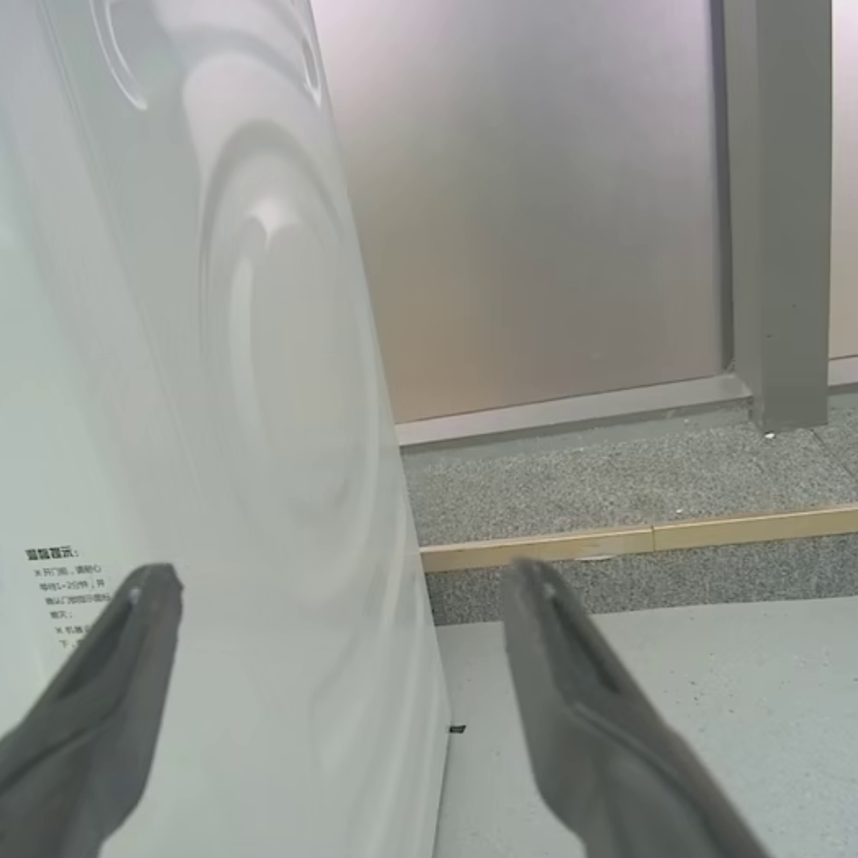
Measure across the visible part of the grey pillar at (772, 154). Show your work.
Physical span ≈ 12.6 cm
Edge pixels: (724, 156), (830, 153)
Span in pixels = √((830 - 724)² + (156 - 153)²) = 106 px
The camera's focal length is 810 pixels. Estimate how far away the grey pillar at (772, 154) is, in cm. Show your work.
Depth = focal length × physical span / span in pixels = 810 × 12.6 / 106 = 96.3 cm
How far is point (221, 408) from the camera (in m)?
0.387
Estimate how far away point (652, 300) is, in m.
1.171
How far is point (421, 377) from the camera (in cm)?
127.5
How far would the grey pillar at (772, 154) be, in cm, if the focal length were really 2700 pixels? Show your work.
Depth = focal length × physical span / span in pixels = 2700 × 12.6 / 106 = 320.9 cm
